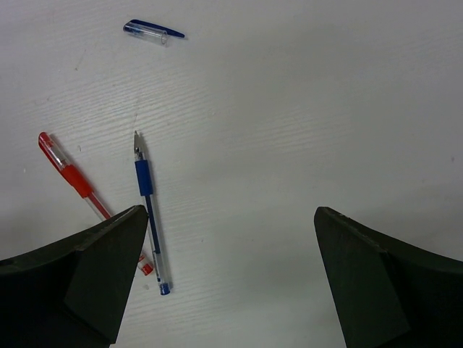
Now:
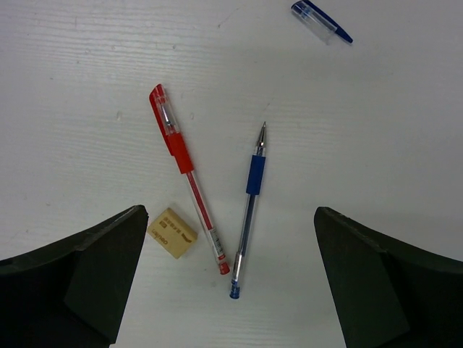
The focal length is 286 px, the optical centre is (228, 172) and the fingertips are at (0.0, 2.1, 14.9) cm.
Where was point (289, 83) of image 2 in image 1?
[147, 90]
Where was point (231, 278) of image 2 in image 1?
[156, 276]
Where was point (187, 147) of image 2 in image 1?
[82, 174]
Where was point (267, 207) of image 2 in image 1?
[165, 202]
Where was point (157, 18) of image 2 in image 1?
[28, 82]
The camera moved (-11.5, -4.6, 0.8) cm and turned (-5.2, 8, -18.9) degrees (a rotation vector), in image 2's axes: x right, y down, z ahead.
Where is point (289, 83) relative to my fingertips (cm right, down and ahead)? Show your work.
Match in image 1: (147, 90)
Lens distortion: small
Corrected for the turn = (147, 90) rotated by (5.2, -8, 18.9) degrees = (137, 26)
Disparity in x = 137 - 289 = -152 px
Pixels from centre = 137 - 228 = -91 px
Depth = (focal length · move right - pixels from centre · move ahead) / disparity = (286 · (-11.5) - (-91) · 0.8) / (-152) = (-3289 - (-72.8)) / (-152) = -3216.2 / (-152) = 21.2 cm
Right of the camera = (x - centre x) · depth / focal length = (289 - 228) · 21.2 / 286 = 4.5 cm
Down from the camera = (y - centre y) · depth / focal length = (83 - 172) · 21.2 / 286 = -6.6 cm
From the fingertips = (right, down, depth) - fingertips = (4.5, -6.6, 21.2) - (0.0, 2.1, 14.9) = (4.5, -8.7, 6.3) cm
Between the fingers? no
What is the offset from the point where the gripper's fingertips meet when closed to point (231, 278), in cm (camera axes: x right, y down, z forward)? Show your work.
Match in image 1: (156, 276)
Lens distortion: small
Corrected for the turn = (156, 276) rotated by (5.2, -8, 18.9) degrees = (88, 217)
Disparity in x = 88 - 231 = -143 px
Pixels from centre = 88 - 228 = -140 px
Depth = (focal length · move right - pixels from centre · move ahead) / disparity = (286 · (-11.5) - (-140) · 0.8) / (-143) = (-3289 - (-112)) / (-143) = -3177 / (-143) = 22.2 cm
Right of the camera = (x - centre x) · depth / focal length = (231 - 228) · 22.2 / 286 = 0.2 cm
Down from the camera = (y - centre y) · depth / focal length = (278 - 172) · 22.2 / 286 = 8.2 cm
From the fingertips = (right, down, depth) - fingertips = (0.2, 8.2, 22.2) - (0.0, 2.1, 14.9) = (0.2, 6.1, 7.3) cm
Between the fingers? no
